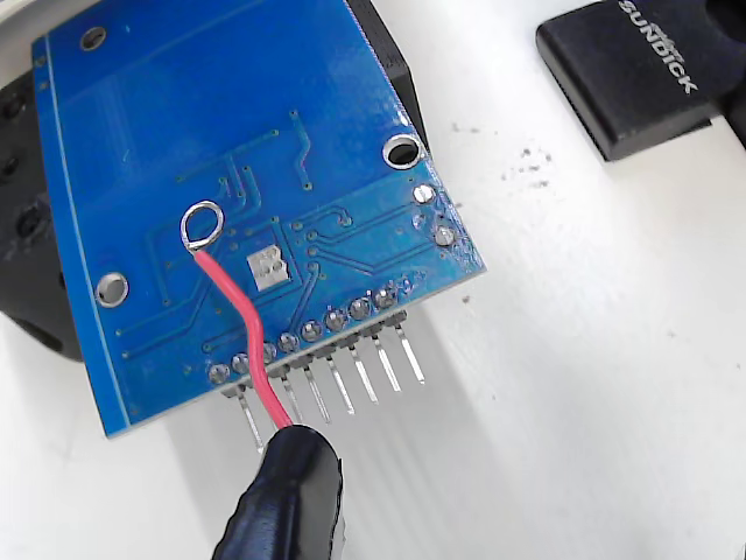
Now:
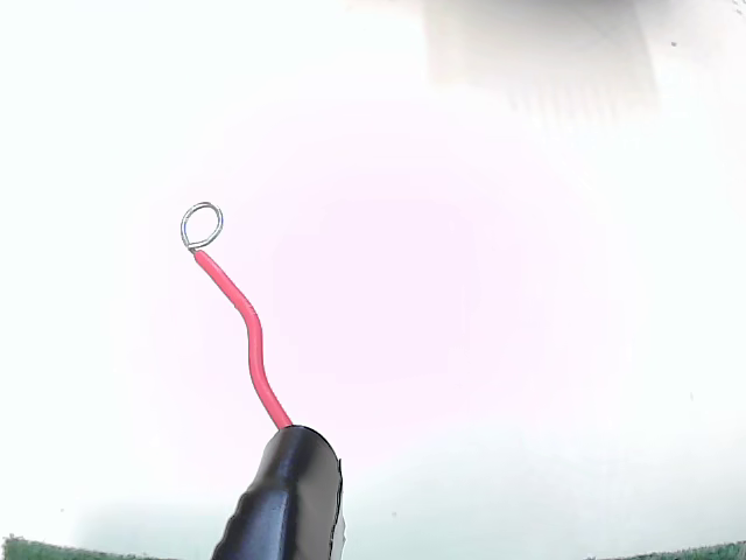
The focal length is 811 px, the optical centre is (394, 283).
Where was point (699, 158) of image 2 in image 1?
[530, 466]
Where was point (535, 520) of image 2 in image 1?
out of view
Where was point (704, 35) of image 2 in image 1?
[487, 239]
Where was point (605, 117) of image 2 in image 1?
[385, 461]
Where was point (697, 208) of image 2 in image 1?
[544, 544]
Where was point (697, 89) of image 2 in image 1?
[499, 348]
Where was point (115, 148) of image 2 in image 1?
out of view
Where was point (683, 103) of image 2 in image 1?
[485, 384]
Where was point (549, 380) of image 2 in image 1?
out of view
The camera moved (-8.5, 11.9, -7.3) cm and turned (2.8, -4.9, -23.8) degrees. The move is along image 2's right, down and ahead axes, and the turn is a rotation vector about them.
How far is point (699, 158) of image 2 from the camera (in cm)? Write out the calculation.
Same point in image 1: (530, 466)
Lens distortion: too large to triangulate
Depth ~ 27.5 cm
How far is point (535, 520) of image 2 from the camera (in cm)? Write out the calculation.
Same point in image 1: out of view, so can't triangulate
Depth ~ 22.6 cm
